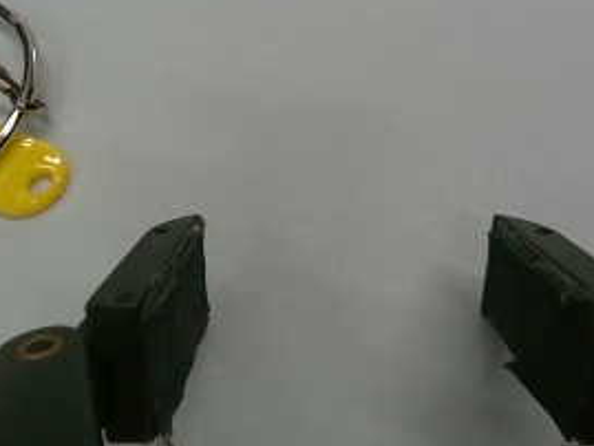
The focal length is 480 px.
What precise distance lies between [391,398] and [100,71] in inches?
4.95

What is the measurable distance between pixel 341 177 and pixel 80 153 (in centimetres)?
7.3

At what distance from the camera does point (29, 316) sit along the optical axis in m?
0.114

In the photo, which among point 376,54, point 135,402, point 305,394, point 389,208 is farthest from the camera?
point 376,54

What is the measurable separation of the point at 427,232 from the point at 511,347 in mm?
40

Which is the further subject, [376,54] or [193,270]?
[376,54]

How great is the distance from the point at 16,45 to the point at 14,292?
0.085 m

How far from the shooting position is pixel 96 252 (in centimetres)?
12.1

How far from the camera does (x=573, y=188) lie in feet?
0.423

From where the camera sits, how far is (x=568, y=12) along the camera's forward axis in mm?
161

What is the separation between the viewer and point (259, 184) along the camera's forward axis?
0.130 m

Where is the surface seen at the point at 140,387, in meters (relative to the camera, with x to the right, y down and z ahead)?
(-0.021, 0.022, 0.064)

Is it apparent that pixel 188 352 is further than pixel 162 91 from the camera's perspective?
No

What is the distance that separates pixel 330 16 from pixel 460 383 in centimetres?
12.0

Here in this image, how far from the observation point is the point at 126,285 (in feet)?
0.217

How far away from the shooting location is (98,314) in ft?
0.203

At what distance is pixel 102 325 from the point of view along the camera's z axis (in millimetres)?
62

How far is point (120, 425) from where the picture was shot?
0.213 feet

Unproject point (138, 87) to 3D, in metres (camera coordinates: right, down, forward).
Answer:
(-0.048, -0.041, 0.146)

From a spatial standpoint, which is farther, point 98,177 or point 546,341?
point 98,177

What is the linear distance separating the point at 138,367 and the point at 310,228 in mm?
68

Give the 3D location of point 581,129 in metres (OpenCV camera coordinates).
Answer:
(0.083, -0.027, 0.138)

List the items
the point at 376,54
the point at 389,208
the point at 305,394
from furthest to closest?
the point at 376,54
the point at 389,208
the point at 305,394
